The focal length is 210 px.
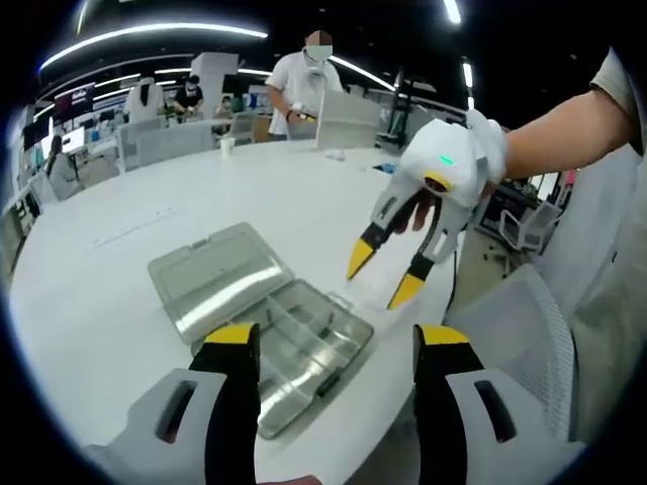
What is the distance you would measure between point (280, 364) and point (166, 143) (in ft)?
3.622

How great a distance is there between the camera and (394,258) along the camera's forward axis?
0.410 meters

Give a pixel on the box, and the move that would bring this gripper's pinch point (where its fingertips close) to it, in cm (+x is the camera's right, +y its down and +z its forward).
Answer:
(303, 349), offset (-3.1, 8.4, 10.2)

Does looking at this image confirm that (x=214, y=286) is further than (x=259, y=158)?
No

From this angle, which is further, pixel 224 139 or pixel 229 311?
pixel 224 139

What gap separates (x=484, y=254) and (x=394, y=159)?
1.635 m

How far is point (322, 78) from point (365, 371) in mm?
1582

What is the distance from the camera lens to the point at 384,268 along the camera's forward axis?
1.248ft

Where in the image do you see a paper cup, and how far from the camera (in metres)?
(224, 143), 0.826 metres

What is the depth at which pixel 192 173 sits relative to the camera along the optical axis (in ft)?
2.139

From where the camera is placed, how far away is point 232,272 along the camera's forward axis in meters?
0.247

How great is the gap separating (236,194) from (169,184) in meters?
0.283

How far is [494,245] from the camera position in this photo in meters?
2.211

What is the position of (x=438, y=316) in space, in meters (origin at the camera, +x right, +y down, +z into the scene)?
(0.169, 0.131, 0.294)

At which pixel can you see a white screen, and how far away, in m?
(344, 119), 1.169 m

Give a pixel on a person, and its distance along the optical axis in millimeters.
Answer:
(308,86), 1175 millimeters

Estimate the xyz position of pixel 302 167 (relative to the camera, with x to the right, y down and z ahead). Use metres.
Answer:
(-0.119, -0.276, 0.842)

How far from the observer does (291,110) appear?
1.200 meters

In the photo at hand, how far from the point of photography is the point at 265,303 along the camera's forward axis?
0.223 meters

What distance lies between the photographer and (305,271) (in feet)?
1.128

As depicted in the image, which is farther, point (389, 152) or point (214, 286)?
point (389, 152)
